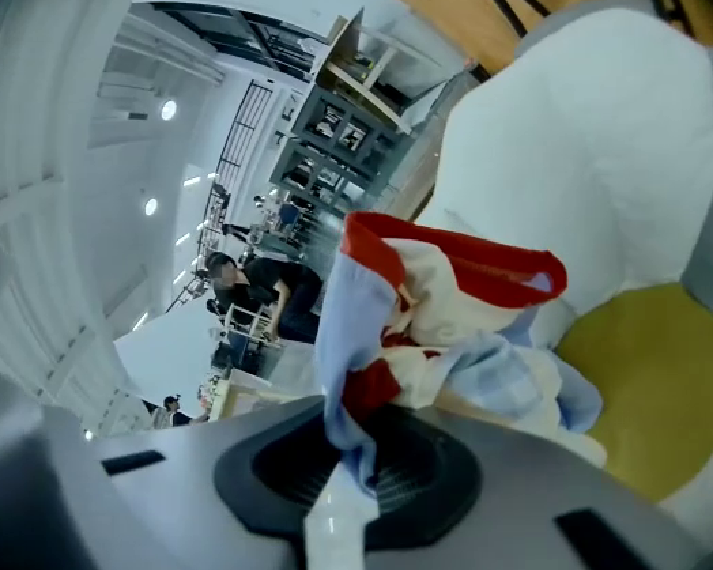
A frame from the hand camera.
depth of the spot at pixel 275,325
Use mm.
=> 1173 millimeters
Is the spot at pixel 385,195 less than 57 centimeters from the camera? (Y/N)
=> N
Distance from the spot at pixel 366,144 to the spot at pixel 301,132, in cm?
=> 44.0 centimeters
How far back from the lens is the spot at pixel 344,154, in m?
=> 1.286 meters
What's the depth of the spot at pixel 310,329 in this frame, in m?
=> 1.237 meters
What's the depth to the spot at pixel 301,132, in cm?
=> 113.4 centimeters
